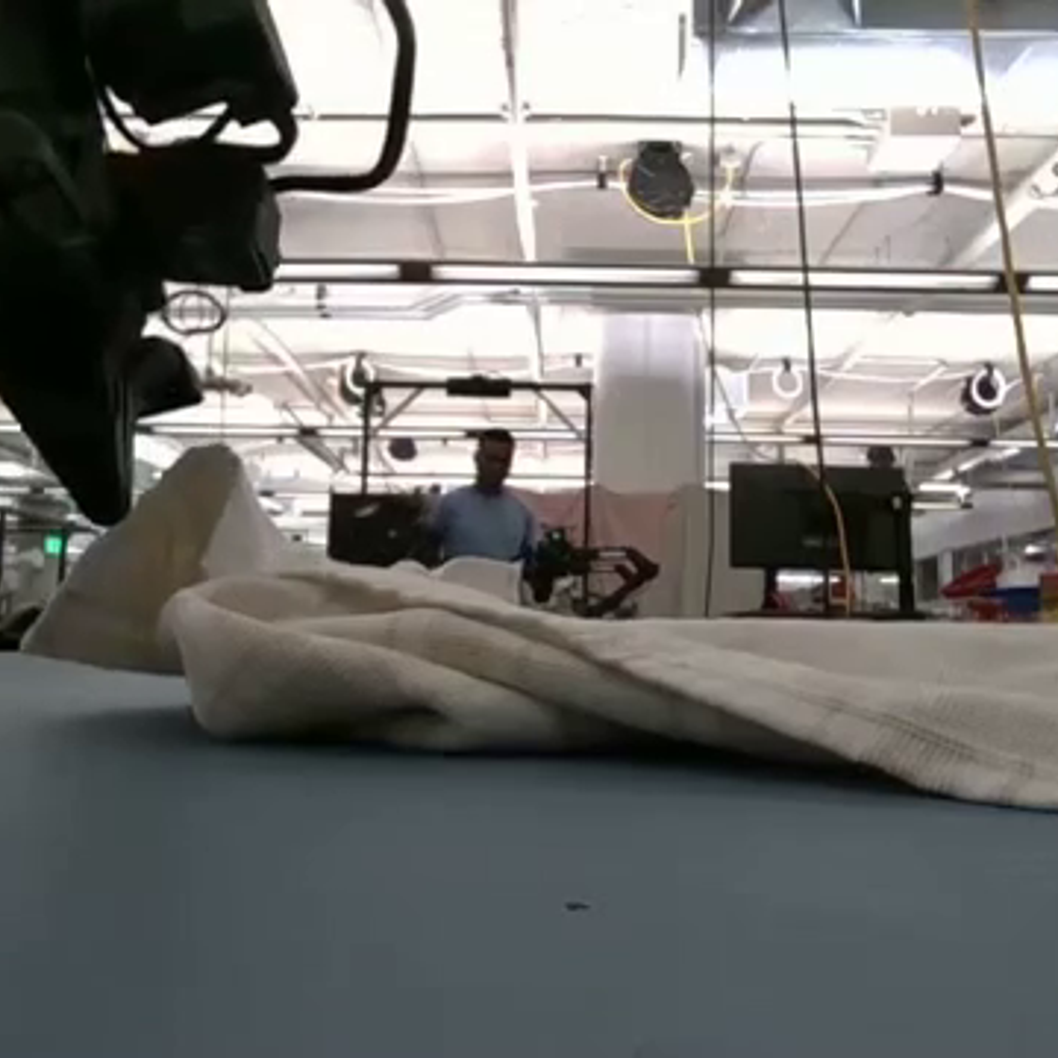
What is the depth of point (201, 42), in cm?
35.8
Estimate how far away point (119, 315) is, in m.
0.331
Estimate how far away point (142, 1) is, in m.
0.351
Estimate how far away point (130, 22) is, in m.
0.352
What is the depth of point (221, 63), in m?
0.365
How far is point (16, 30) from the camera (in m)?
0.355
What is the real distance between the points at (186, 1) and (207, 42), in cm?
1.4
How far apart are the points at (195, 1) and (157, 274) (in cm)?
10.1
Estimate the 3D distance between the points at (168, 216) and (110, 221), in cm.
2.0
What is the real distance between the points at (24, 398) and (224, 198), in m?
0.099
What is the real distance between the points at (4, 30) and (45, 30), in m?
0.015
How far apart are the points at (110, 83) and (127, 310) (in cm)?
10.5
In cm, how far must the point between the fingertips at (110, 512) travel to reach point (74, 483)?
1.5
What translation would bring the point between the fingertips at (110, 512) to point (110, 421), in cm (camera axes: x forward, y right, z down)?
-0.4, 0.2, -3.2
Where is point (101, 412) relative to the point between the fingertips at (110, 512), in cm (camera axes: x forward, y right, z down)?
-0.4, -0.1, -3.5
